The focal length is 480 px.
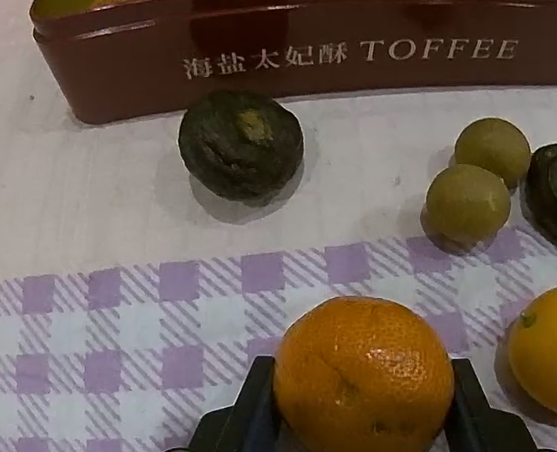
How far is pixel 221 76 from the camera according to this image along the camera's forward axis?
16.3cm

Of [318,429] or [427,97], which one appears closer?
[318,429]

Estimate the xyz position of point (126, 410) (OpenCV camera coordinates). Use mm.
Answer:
(-46, 52, 128)

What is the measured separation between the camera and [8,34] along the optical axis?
21.4 cm

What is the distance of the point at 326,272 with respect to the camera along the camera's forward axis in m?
0.144

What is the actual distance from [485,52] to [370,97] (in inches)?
1.86

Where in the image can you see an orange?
[364,383]

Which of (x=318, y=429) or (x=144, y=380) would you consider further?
(x=144, y=380)

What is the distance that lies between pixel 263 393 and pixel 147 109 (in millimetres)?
117

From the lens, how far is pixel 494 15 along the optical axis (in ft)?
0.468

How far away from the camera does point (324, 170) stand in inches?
6.31

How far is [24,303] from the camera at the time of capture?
0.145 m

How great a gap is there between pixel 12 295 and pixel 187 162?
0.078 metres

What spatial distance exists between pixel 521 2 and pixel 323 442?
14.9cm

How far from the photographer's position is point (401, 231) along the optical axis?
148 mm

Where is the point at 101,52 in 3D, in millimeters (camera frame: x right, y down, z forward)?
(-61, -57, 148)

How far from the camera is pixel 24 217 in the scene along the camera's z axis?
0.527ft

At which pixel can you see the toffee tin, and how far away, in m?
[334, 58], 0.160 m

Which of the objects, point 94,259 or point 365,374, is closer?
point 365,374
